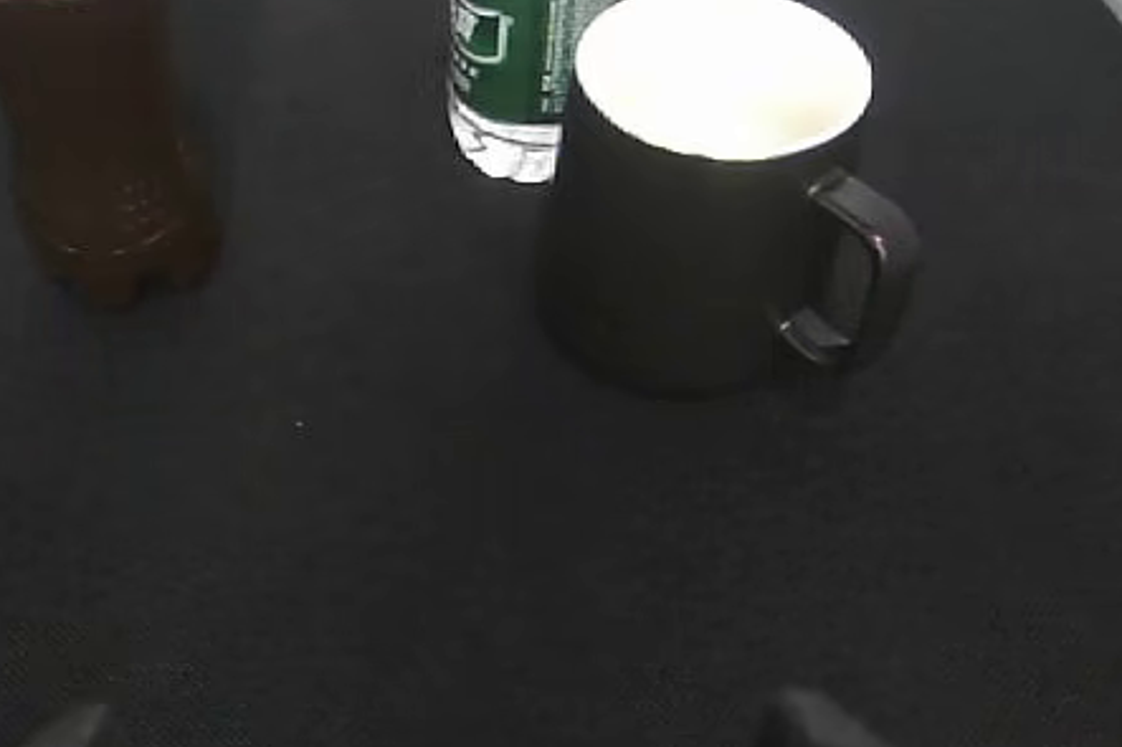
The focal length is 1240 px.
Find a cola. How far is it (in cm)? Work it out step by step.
Position in the image: (102, 127)
Edge pixels: (11, 149), (183, 97)
Apparent span = √((183 − 11)² + (149 − 97)²) = 180 px
Physical span ≈ 5.2 cm
Depth = focal length × physical span ÷ apparent span = 1240 × 5.2 ÷ 180 = 35.8 cm
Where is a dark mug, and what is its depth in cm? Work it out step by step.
Position in the image: (695, 188)
Edge pixels: (559, 162), (916, 235)
Apparent span = √((916 − 559)² + (235 − 162)²) = 364 px
Physical span ≈ 10.2 cm
Depth = focal length × physical span ÷ apparent span = 1240 × 10.2 ÷ 364 = 34.7 cm
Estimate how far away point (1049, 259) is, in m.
0.423
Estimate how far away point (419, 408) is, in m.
0.383
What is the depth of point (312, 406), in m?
0.383
